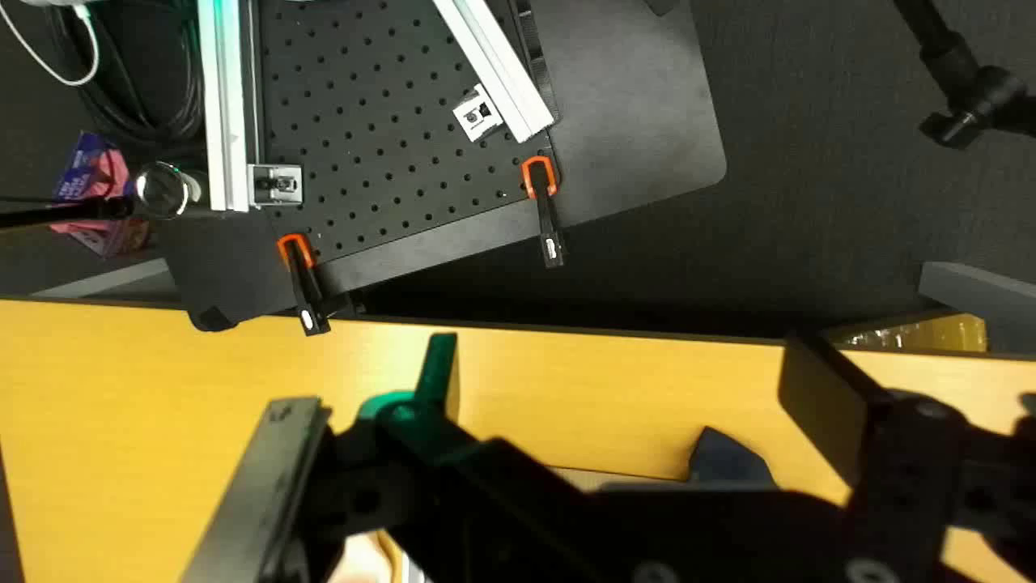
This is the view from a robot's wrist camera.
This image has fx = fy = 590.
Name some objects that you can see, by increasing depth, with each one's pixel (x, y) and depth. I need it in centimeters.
orange black clamp: [538, 172]; 52.4 cm
metal bracket: [477, 114]; 52.5 cm
black perforated metal board: [360, 95]; 54.5 cm
metal bracket: [269, 185]; 57.1 cm
orange black clamp: [295, 251]; 58.3 cm
coiled black cable: [112, 99]; 59.6 cm

